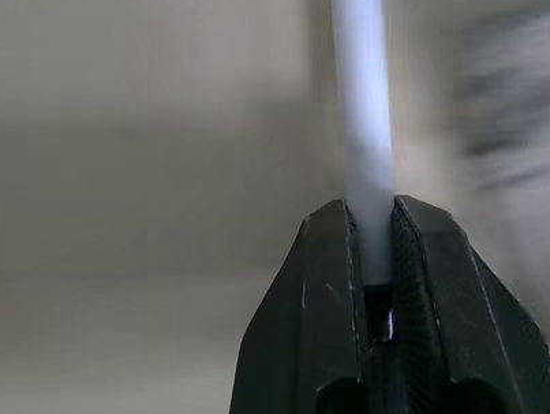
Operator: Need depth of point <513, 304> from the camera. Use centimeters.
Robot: 6.7 cm or so.
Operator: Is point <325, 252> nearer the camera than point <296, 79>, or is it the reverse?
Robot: It looks like point <325, 252> is nearer.
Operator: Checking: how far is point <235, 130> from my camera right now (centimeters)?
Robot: The depth is 10.3 cm.
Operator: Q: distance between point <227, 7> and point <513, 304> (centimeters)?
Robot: My estimate is 7.2 cm.
